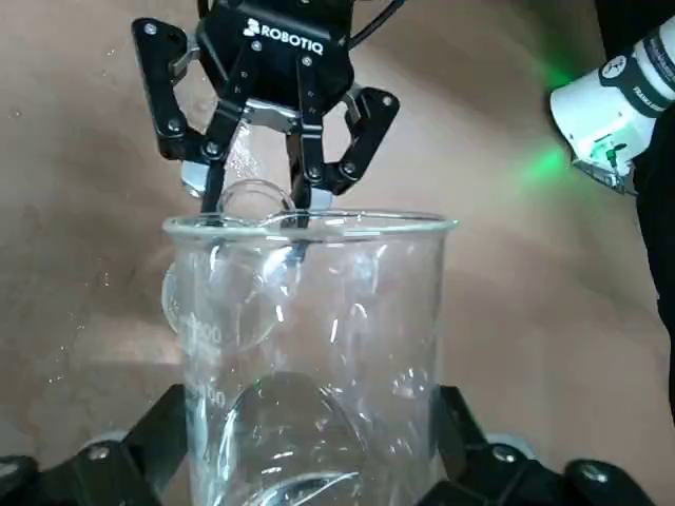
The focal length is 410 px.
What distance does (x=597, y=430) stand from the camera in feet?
1.77

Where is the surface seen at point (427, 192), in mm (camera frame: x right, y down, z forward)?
(115, -87, 533)

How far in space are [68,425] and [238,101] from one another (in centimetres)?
25.4

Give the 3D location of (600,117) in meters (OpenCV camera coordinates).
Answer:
(0.450, -0.243, 0.698)

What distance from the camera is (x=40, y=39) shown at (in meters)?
0.36

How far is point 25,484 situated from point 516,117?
774mm

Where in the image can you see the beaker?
(317, 349)

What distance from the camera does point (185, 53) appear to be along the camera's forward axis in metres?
0.20

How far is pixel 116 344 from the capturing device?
31.3cm

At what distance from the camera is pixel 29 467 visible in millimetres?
92

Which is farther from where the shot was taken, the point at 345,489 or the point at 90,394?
the point at 90,394

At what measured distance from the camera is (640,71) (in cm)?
63.7

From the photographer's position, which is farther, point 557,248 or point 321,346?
point 557,248

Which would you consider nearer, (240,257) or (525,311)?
(240,257)

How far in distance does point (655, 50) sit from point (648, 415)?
55.3cm

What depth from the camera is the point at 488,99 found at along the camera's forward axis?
26.73 inches

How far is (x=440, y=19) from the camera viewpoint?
2.259ft

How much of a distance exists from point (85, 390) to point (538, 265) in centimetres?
56.8
